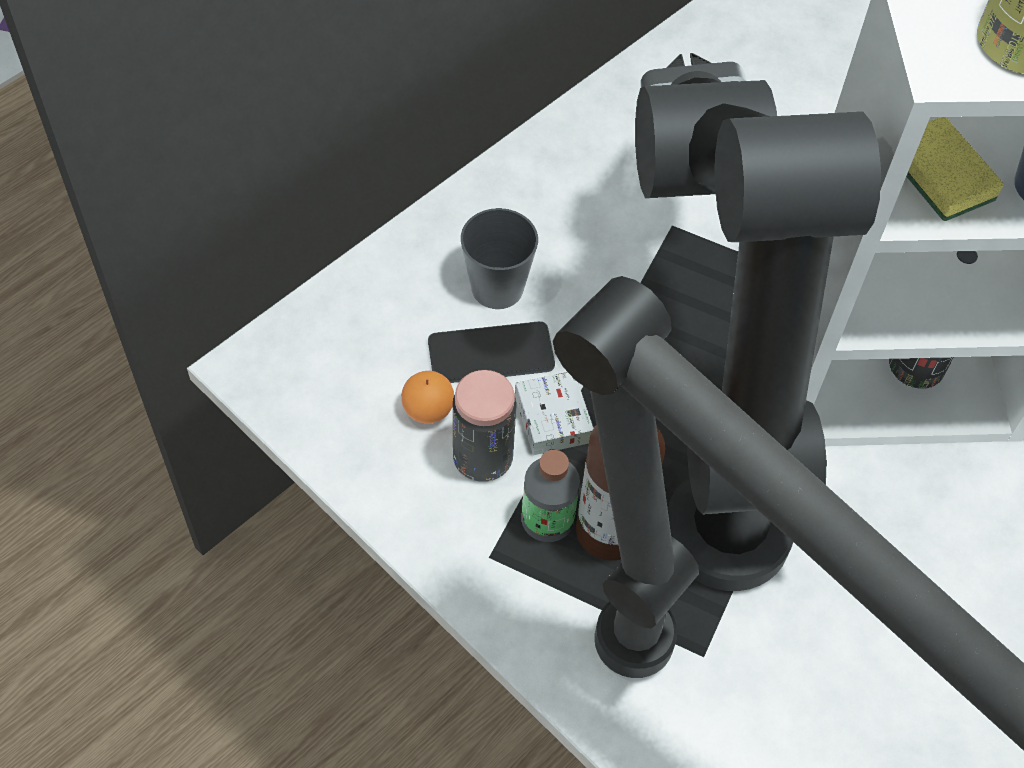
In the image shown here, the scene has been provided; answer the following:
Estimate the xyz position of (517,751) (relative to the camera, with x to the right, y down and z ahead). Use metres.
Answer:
(0.008, 0.550, 2.139)

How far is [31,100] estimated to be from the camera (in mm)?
2796

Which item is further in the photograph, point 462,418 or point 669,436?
point 669,436

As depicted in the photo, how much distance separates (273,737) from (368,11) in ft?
3.549

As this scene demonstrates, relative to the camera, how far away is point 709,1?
202.3 cm

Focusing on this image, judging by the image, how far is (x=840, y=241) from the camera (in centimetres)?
137.7

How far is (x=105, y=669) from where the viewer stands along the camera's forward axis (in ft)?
7.173

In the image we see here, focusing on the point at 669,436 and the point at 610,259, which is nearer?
the point at 669,436

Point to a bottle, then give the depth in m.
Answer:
[550,497], 1.486 m

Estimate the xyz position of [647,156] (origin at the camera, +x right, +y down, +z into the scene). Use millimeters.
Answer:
(127, -214, 1343)

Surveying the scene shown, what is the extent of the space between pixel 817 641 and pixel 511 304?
535mm

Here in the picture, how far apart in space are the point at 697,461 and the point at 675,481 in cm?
18.7

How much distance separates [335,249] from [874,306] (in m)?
0.803

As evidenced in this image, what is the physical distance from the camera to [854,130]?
3.884 feet

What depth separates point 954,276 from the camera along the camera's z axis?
59.99 inches

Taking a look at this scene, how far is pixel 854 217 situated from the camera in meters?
1.193

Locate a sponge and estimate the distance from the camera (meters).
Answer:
(951, 172), 1.327 meters

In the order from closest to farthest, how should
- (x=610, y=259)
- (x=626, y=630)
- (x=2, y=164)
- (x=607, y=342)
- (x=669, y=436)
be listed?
1. (x=607, y=342)
2. (x=626, y=630)
3. (x=669, y=436)
4. (x=610, y=259)
5. (x=2, y=164)

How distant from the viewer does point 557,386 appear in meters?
1.636
